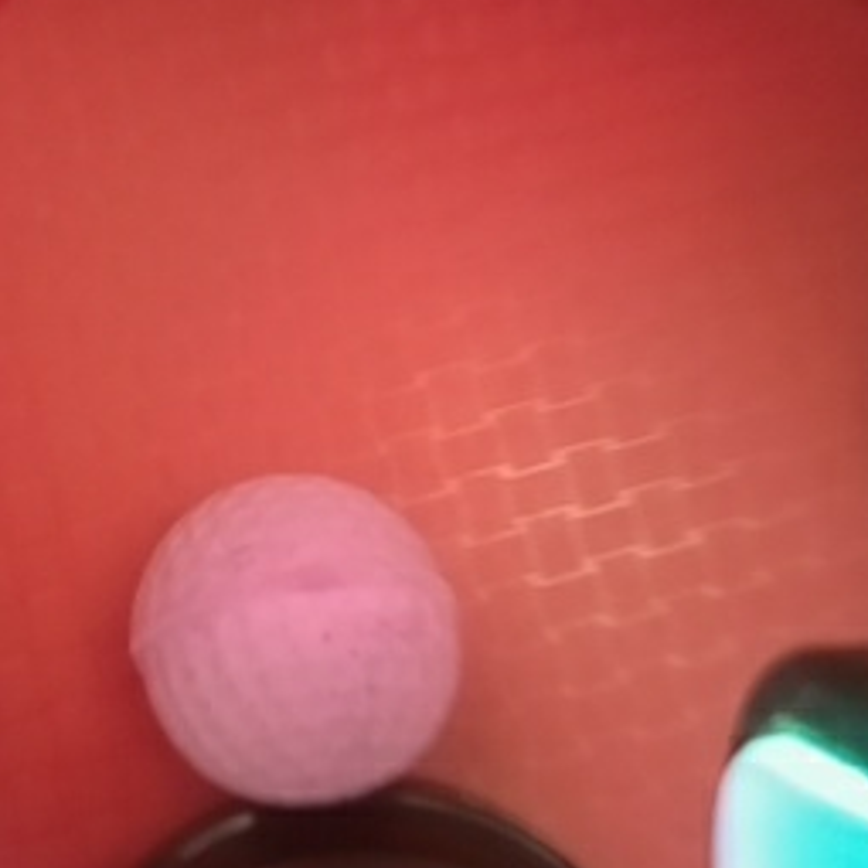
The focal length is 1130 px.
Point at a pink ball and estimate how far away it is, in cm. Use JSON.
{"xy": [294, 611], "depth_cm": 12.6}
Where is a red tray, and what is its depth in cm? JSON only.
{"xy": [386, 69], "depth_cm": 17.9}
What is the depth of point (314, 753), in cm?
12.8
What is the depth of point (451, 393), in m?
0.169
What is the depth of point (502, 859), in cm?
13.9
